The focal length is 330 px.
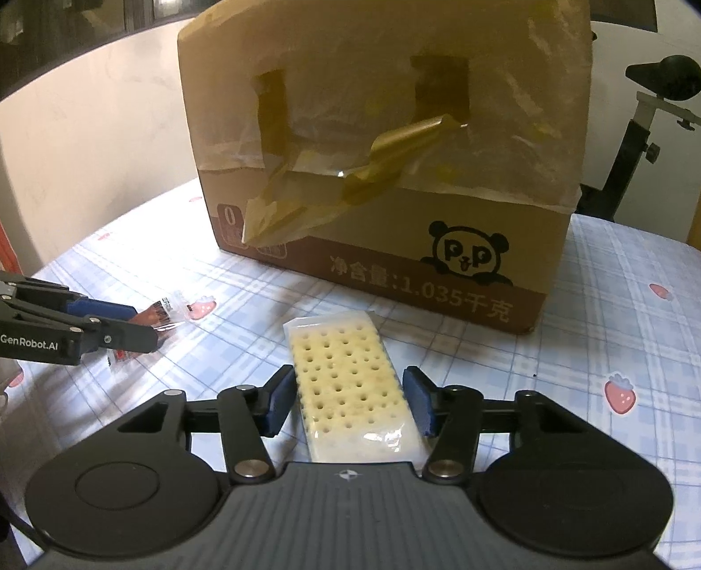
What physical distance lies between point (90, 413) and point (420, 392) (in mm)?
203

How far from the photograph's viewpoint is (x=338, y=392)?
12.6 centimetres

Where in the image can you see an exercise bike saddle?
[670,81]

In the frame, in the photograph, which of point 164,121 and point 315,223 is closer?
point 315,223

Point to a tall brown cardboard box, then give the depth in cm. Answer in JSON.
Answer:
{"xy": [395, 174], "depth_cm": 16.1}

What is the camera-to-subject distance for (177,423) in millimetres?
69

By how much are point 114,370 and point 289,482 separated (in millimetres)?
205

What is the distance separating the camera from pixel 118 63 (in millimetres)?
703

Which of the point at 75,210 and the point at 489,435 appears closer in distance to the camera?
the point at 489,435

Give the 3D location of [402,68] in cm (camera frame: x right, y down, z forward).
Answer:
(2.6, -10.7, 13.7)

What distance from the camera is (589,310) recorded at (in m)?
0.200

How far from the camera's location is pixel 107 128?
0.800 meters

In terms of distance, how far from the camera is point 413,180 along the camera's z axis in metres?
0.166

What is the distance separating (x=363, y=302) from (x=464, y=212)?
0.096 metres

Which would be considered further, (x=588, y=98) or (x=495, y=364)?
(x=495, y=364)

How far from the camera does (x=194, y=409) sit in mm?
83

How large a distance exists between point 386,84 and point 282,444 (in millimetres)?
186

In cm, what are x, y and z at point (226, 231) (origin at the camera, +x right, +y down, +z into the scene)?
(-11.5, -5.0, 28.9)

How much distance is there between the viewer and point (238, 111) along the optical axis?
20.4cm
